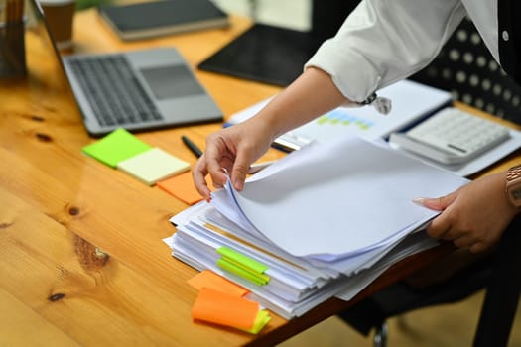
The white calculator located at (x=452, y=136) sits 1646 millimeters from the camera.
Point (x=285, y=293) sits 1326 millimeters from the camera.
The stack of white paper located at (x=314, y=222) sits 1396 millimeters from the camera.
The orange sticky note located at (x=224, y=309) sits 1314 millimeters from the camera.
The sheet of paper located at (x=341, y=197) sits 1451 millimeters from the camera.
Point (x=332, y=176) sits 1496 millimeters from the camera.
